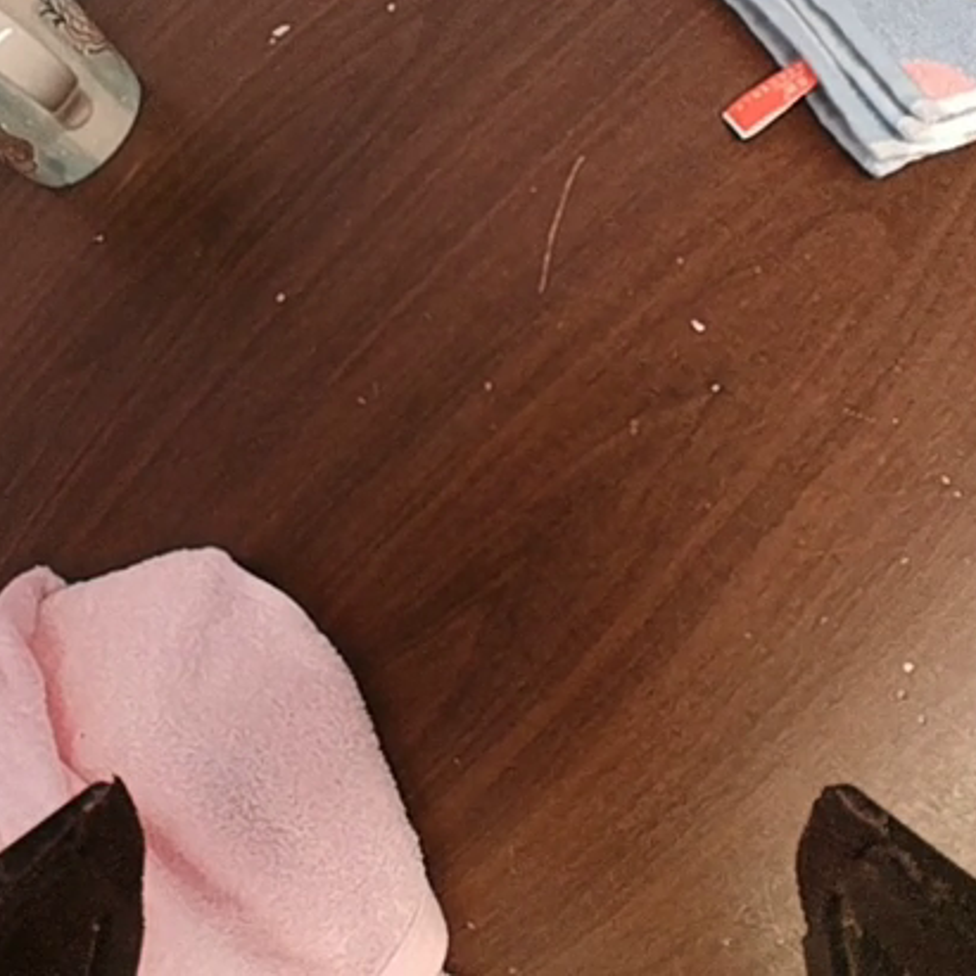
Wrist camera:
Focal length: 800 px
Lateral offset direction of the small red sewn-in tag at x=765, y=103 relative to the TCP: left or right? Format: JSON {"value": "right"}
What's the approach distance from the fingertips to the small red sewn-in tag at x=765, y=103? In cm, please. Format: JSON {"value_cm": 21.7}
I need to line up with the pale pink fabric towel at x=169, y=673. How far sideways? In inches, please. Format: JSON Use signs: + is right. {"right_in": -4.1}
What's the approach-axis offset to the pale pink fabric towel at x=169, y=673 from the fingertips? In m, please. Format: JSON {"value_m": 0.134}
